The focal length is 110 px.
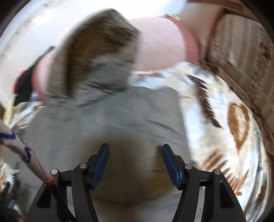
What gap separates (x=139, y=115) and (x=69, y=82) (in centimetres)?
23.8

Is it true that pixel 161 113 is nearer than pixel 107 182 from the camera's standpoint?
No

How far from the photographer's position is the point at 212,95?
0.776 ft

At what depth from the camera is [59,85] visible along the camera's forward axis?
0.220 metres

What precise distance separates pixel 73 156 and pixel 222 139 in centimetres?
27.5

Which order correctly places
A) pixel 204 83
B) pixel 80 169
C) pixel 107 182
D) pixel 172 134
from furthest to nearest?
pixel 204 83 > pixel 172 134 > pixel 107 182 > pixel 80 169

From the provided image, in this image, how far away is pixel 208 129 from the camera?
17.6 centimetres

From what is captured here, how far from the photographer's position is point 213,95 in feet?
0.777

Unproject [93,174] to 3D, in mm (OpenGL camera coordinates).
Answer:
(-32, -43, -67)

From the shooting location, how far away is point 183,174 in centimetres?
6.8

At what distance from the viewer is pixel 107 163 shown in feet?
0.445

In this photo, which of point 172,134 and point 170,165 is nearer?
point 170,165

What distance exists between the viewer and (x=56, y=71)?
19.0 centimetres

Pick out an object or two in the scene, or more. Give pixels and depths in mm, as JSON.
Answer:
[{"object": "hood", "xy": [96, 47], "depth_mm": 236}, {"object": "jacket", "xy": [120, 119], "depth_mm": 173}]

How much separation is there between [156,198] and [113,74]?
0.784ft

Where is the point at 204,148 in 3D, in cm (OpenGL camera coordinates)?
(13.2, -5.9, -16.5)

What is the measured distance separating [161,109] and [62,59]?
0.803ft

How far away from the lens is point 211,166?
141mm
